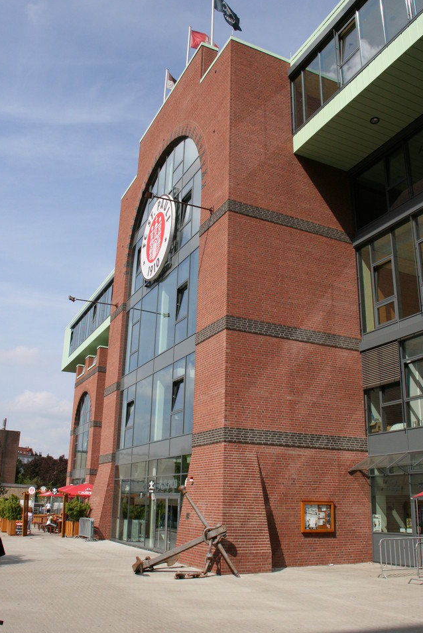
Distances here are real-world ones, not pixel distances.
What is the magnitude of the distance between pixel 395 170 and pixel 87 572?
14843 mm

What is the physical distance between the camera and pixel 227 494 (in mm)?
14558

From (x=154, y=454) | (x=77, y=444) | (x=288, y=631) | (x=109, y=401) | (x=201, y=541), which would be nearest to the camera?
(x=288, y=631)

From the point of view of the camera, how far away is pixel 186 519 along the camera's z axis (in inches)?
631

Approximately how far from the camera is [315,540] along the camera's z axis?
16.0 m

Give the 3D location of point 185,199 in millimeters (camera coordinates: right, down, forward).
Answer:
(-1008, -4519, 21704)

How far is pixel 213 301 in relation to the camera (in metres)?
17.2

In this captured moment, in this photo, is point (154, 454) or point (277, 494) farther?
point (154, 454)

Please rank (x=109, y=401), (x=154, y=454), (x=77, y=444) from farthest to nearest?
(x=77, y=444), (x=109, y=401), (x=154, y=454)

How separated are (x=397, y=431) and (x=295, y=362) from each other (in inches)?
139

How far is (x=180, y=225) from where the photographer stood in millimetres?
21791

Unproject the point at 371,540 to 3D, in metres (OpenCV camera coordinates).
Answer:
(4.77, 6.68, 16.86)

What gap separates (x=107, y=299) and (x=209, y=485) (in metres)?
26.6

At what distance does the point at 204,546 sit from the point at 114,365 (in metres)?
13.8

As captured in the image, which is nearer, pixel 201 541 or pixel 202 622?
pixel 202 622

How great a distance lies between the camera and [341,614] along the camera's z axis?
943cm

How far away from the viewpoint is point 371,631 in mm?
8285

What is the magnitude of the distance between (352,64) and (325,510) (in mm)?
13363

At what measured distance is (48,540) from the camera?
25463 mm

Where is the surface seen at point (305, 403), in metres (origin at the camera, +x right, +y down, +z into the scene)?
(2.83, 2.62, 16.92)

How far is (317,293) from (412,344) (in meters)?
3.37

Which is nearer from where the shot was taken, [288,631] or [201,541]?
[288,631]

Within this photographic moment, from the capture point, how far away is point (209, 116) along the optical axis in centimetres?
1990
